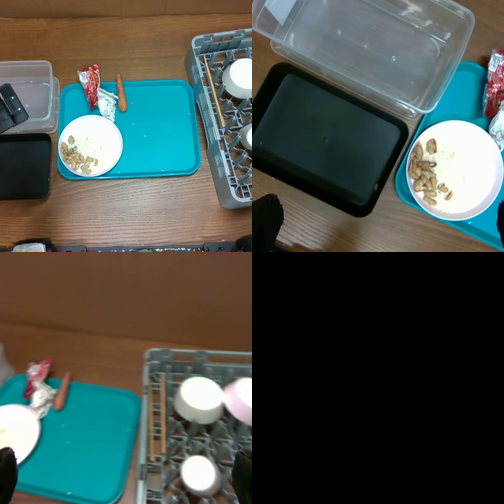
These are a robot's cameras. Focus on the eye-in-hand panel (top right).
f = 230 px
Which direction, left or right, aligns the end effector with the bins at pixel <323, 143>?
Left, that's it.
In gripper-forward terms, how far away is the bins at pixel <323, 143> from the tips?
The bins at pixel <323, 143> is 0.300 meters ahead.
